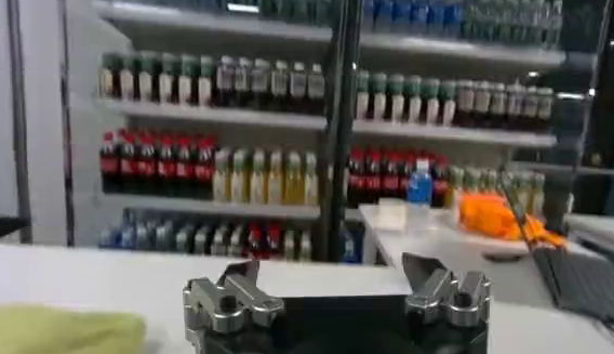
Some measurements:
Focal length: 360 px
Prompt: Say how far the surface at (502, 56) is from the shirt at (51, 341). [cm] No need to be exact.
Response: Best guess: 166 centimetres.

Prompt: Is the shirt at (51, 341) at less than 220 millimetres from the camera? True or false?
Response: False

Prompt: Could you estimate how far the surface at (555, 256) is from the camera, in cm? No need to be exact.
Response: Roughly 80 centimetres from the viewpoint.

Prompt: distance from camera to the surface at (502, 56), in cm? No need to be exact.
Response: It's about 145 centimetres away.

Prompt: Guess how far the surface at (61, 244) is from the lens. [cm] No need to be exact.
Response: The surface at (61, 244) sits about 206 centimetres away.

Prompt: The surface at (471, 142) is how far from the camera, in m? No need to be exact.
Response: Roughly 1.75 metres.

